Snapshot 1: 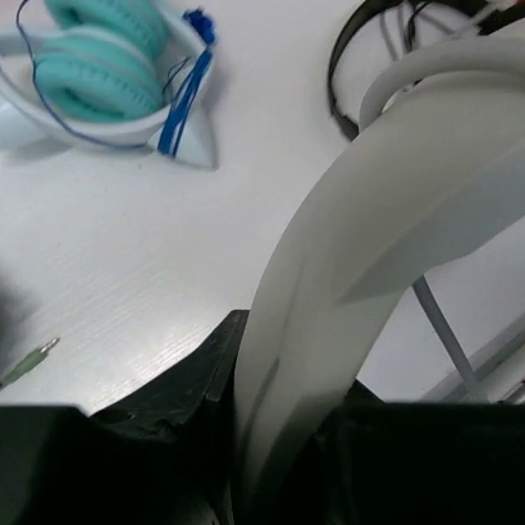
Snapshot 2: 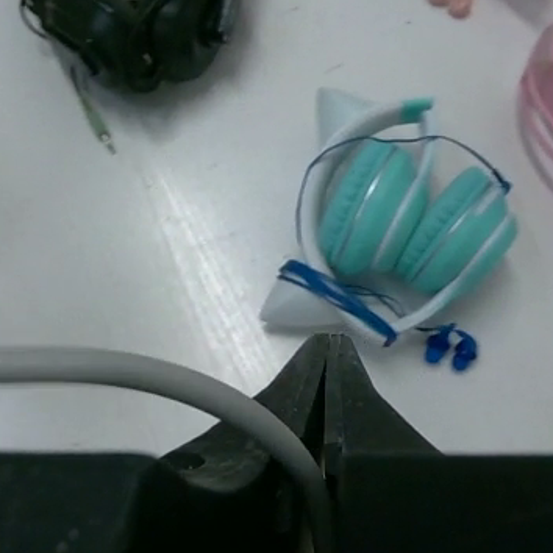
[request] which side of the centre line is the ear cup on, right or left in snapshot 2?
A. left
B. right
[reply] B.
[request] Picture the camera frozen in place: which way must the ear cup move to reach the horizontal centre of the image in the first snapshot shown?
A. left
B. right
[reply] B.
